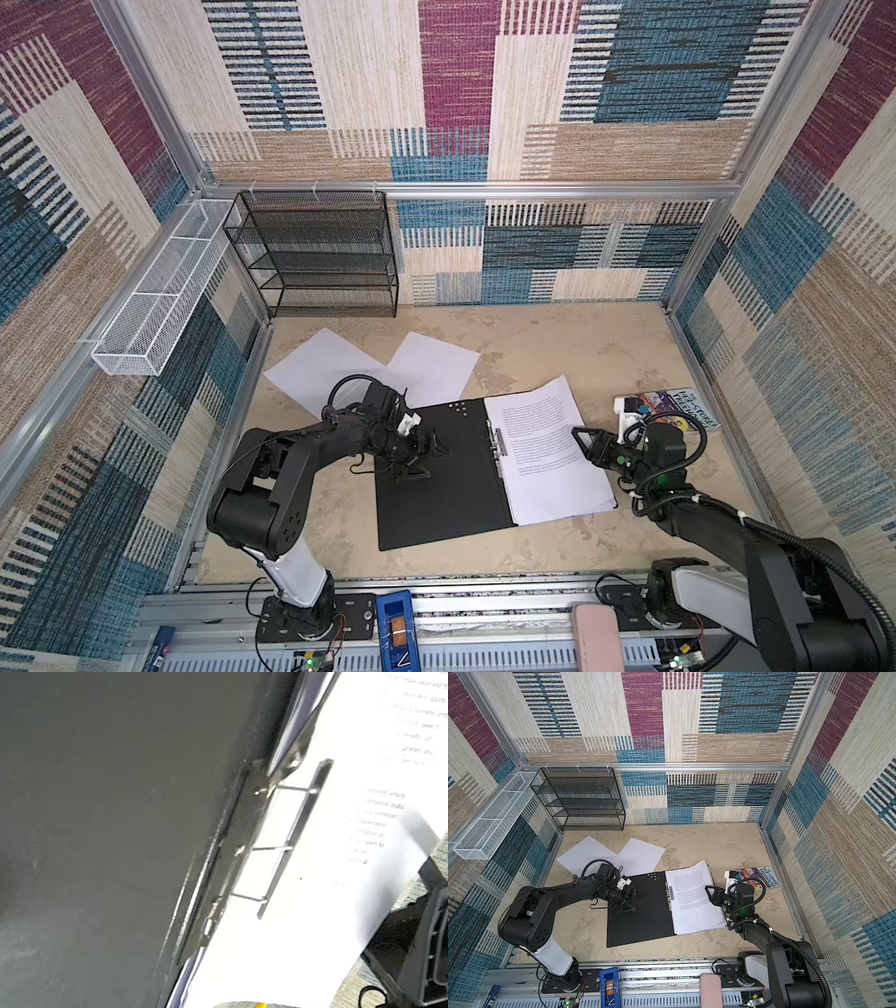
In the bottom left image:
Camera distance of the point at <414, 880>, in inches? 13.5 inches
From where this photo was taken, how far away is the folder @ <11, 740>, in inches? 2.4 inches
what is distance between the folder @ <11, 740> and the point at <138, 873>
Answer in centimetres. 6.3 centimetres
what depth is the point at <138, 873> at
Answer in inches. 4.7 inches
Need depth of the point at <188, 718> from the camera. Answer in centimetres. 10.9 centimetres
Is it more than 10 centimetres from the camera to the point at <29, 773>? No
